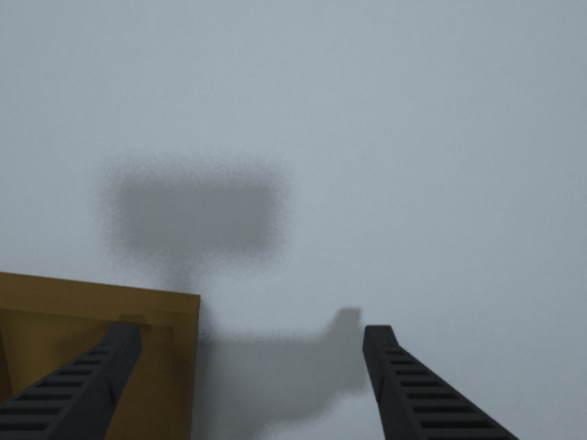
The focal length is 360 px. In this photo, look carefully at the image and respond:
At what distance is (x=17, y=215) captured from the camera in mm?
140

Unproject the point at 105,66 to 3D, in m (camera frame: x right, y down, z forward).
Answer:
(-0.063, -0.051, 0.120)

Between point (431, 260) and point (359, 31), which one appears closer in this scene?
point (359, 31)

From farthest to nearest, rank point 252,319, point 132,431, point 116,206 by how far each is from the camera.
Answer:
point 132,431, point 252,319, point 116,206

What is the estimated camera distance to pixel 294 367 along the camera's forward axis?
17.4cm

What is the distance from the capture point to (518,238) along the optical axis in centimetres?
14.9

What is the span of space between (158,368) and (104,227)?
2.84 inches

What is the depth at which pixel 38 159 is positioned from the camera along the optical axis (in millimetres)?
131

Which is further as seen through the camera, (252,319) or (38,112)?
(252,319)

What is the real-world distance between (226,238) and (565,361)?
0.175 metres

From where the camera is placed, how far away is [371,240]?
148 mm

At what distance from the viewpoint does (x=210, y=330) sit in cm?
16.4

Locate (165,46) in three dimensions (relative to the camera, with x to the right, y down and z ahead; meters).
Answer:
(-0.042, -0.057, 0.118)

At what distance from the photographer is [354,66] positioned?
0.122m

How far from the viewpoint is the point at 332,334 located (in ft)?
0.546

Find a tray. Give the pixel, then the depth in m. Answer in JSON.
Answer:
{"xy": [70, 336], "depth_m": 0.160}

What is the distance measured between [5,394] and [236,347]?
10.8 cm

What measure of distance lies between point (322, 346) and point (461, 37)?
13.6cm
